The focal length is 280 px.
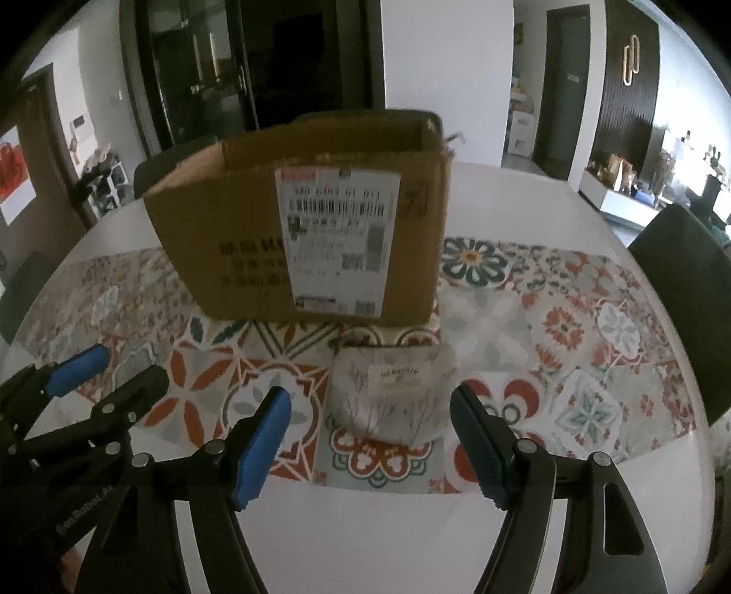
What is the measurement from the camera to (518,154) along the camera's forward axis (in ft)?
8.844

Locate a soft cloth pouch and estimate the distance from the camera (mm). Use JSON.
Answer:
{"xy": [393, 393], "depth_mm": 191}

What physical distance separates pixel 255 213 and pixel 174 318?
203 millimetres

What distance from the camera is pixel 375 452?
183mm

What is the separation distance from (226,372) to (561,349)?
31.6 cm

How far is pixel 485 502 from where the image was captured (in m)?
0.151

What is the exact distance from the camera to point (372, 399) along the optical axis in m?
0.188

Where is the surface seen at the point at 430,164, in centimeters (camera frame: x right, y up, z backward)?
(3.3, 8.3, -13.6)

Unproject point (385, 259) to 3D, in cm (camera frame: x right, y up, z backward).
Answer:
(1.1, 3.8, -19.1)

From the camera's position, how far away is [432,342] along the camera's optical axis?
0.241 meters

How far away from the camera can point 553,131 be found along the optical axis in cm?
213.3

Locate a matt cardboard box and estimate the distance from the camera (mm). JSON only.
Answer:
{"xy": [320, 220], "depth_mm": 170}

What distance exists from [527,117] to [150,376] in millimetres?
3757

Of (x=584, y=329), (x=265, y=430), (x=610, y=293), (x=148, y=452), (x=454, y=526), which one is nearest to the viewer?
(x=265, y=430)

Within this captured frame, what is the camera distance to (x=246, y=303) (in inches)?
9.45

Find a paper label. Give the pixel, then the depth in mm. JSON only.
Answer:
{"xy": [338, 242], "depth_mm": 183}

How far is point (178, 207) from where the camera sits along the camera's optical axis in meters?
0.162

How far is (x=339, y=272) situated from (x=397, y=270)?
0.137 feet

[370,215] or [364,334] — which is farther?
[364,334]

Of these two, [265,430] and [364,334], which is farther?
[364,334]
